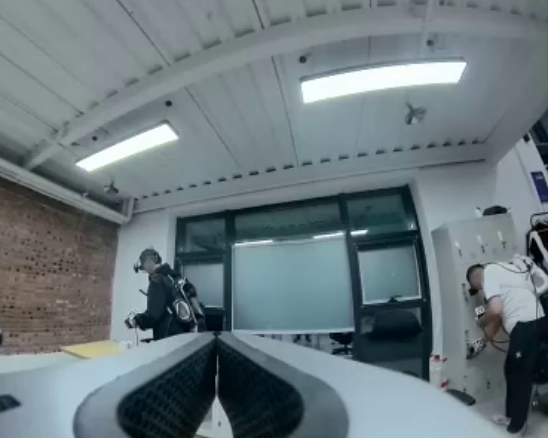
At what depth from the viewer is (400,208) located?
10.409 ft

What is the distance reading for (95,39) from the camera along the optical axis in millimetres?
1019

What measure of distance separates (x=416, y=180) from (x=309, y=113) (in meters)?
1.747

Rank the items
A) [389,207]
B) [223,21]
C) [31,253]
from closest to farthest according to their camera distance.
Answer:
[223,21] → [31,253] → [389,207]

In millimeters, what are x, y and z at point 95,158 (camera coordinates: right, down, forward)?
(-1693, -620, 1708)

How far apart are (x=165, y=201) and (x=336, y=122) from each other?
2.745 m

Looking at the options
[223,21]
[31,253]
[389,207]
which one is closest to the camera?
[223,21]

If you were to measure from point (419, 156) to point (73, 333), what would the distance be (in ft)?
17.873

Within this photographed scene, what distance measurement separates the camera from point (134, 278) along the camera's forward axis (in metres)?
3.160

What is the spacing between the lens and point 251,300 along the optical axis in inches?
122.01

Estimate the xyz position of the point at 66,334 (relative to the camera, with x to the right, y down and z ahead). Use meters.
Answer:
(-2.863, 1.699, 2.111)

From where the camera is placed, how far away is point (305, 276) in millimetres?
3091

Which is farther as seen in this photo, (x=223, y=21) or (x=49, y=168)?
(x=49, y=168)

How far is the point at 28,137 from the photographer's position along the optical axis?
5.054ft

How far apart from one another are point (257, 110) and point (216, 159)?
94.0 cm

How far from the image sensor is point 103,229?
314.4 cm

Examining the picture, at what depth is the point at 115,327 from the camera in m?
2.944

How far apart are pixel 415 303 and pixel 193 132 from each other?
3.339 m

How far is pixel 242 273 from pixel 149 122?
236.4 cm

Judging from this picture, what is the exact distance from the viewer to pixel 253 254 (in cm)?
331.1

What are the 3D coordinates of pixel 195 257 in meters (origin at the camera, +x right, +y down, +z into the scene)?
(-1.239, 0.625, 3.403)

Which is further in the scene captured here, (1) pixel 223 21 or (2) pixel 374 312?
(2) pixel 374 312

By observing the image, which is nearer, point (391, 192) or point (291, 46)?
point (291, 46)
